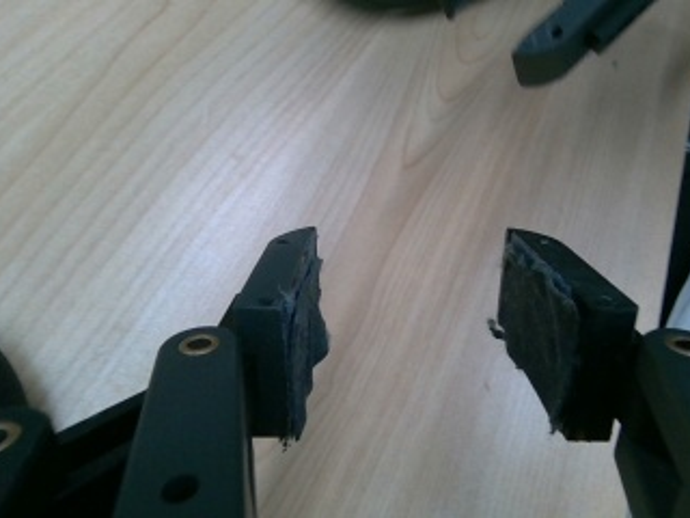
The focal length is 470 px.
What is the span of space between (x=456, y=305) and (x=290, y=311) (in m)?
0.11

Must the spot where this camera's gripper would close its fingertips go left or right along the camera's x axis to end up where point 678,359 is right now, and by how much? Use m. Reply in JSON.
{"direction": "right", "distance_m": 0.033}

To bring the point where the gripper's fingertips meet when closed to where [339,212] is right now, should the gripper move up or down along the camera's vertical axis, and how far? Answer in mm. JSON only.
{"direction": "up", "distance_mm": 26}

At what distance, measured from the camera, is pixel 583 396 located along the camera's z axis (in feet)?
0.25

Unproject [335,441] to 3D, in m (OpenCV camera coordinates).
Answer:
(-0.003, 0.059, 0.152)

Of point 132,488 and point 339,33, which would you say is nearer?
point 132,488

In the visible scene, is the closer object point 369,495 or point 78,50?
point 369,495

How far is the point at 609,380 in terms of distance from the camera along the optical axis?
7.5 cm

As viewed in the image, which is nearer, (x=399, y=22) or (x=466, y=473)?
(x=466, y=473)

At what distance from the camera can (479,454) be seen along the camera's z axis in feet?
0.52

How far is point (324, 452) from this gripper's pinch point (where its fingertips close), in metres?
0.07

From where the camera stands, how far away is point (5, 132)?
0.567 ft

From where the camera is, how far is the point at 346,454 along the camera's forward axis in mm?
151

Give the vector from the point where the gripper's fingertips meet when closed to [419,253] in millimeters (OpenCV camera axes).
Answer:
(15, -10, 71)

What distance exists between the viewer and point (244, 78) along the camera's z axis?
202 mm

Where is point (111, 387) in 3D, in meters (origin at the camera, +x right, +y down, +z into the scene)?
(-0.072, 0.040, 0.147)

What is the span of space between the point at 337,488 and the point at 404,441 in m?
0.03

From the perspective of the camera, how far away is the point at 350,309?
17.0 cm

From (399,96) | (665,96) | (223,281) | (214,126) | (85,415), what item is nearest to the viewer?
(85,415)

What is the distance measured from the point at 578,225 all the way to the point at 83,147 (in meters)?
0.20

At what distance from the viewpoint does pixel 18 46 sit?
0.19 meters

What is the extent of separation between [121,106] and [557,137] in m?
0.19

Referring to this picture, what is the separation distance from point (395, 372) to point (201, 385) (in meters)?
0.11

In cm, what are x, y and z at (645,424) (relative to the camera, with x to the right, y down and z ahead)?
(4.5, 2.4, 6.7)

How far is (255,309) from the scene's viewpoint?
76 mm

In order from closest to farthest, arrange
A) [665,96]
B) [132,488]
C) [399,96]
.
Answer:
[132,488], [399,96], [665,96]
